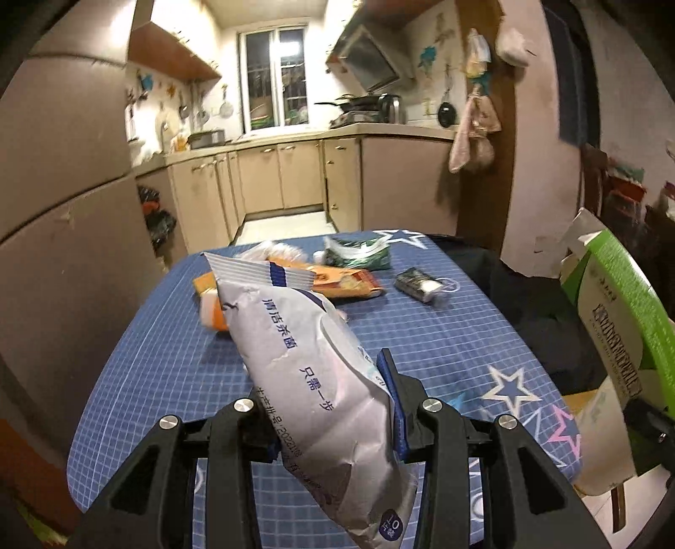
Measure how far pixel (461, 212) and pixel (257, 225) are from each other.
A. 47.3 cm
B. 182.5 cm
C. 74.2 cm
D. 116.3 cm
B.
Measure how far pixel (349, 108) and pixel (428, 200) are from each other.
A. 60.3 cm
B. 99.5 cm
B.
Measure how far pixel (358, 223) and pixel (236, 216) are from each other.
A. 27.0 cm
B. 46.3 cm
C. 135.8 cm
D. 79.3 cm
C.
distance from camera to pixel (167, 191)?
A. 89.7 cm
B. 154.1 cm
A.
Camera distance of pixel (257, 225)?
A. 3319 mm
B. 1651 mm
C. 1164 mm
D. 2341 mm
D.
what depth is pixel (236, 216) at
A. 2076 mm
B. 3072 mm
A.
